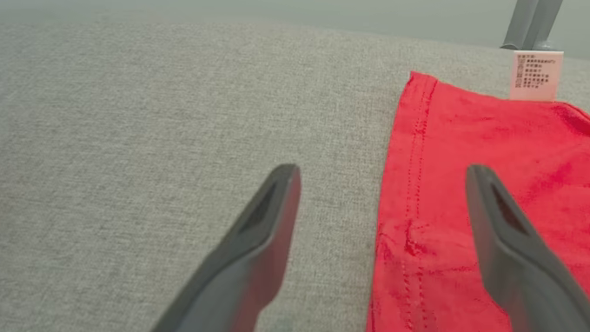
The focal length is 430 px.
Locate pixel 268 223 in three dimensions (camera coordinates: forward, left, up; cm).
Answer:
(8.8, 0.5, -1.2)

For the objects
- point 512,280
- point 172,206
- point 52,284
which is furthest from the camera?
point 172,206

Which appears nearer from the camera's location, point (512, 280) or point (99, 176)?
point (512, 280)

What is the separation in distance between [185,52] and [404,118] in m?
0.156

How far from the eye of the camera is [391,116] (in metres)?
0.231

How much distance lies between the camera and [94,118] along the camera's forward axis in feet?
0.776

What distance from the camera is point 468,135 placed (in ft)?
0.699

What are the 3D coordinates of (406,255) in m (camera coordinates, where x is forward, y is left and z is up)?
(0.147, -0.039, -0.032)

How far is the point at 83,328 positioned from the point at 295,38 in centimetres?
23.2

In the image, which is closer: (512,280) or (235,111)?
(512,280)

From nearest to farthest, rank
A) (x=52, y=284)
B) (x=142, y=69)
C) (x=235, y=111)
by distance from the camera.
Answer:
(x=52, y=284) → (x=235, y=111) → (x=142, y=69)

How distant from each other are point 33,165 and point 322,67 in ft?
0.538

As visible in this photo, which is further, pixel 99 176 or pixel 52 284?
pixel 99 176

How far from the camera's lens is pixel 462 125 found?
217 millimetres

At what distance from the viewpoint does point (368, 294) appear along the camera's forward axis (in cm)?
15.4

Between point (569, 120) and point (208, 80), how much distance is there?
8.28 inches

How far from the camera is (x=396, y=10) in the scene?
23.56 inches

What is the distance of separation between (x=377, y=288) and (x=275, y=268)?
69mm

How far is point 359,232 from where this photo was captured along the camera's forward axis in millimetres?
173

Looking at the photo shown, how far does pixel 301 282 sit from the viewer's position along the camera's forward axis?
0.521ft

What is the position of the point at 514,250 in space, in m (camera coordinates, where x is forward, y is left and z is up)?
(0.074, -0.041, -0.016)

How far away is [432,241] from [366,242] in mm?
32

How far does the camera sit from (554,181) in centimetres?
18.5
